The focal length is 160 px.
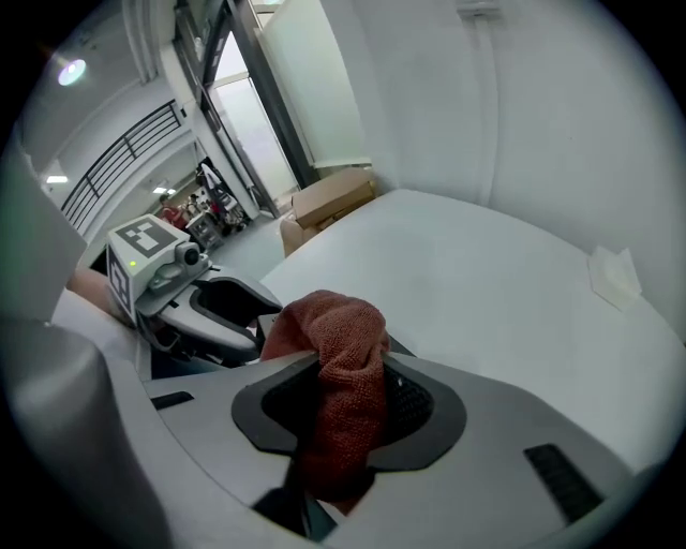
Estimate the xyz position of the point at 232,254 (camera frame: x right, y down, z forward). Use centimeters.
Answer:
(-207.1, -34.1, 251.4)

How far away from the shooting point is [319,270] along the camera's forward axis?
34.0cm

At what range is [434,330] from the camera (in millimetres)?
198

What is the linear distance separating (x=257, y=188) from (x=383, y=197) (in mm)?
2832

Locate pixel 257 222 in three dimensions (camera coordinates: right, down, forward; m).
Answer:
(-1.919, -1.086, 3.087)

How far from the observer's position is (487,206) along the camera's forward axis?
1.115ft

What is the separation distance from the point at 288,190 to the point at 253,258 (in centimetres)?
144.3

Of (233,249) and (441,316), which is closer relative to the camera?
(441,316)

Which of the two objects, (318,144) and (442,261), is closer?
(442,261)

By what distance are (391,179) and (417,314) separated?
46.7cm

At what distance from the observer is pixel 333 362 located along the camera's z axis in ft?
0.27

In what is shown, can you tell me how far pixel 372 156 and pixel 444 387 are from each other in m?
0.60

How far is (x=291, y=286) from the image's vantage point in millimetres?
333

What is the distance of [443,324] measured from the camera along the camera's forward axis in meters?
0.20

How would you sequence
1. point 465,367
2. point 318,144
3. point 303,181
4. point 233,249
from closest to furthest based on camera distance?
point 465,367 → point 318,144 → point 303,181 → point 233,249

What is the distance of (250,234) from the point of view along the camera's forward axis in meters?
2.80

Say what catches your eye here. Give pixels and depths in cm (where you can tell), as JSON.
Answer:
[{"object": "small paper scrap", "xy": [615, 273]}, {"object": "rust-red cloth", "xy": [342, 369], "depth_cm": 7.9}]

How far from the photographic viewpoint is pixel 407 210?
39.9 cm
